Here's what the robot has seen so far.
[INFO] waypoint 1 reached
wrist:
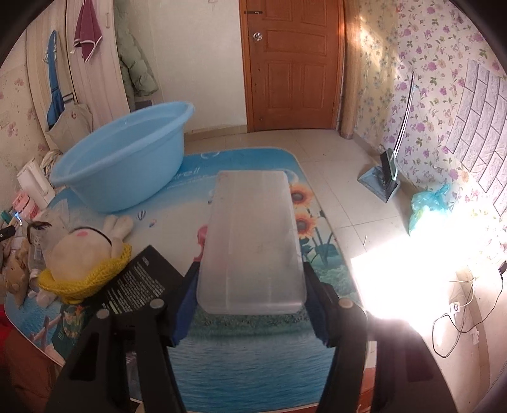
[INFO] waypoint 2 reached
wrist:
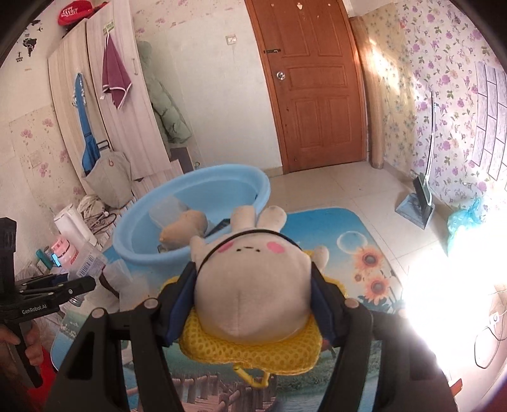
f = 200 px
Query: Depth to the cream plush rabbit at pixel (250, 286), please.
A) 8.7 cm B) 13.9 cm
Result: A)
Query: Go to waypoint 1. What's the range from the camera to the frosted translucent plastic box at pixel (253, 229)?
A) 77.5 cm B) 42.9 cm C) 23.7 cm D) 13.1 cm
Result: D)
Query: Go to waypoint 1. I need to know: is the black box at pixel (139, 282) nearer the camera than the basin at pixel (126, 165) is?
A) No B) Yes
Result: B)
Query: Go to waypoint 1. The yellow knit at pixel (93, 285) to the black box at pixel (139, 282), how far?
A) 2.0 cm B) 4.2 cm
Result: B)
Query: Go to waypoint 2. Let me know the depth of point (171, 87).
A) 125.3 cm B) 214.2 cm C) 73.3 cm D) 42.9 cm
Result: A)
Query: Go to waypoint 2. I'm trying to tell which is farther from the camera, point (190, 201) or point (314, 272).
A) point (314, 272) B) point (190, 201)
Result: B)
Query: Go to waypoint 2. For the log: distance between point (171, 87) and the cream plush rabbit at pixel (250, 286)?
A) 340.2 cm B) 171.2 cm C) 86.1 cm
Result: B)
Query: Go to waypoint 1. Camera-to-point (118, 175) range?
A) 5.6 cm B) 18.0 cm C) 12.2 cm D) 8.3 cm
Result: B)
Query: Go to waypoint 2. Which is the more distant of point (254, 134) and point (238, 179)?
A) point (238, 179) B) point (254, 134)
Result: B)
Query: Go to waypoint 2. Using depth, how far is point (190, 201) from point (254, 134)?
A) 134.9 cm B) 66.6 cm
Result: A)
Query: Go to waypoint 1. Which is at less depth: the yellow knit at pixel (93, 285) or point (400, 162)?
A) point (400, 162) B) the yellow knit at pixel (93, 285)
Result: B)
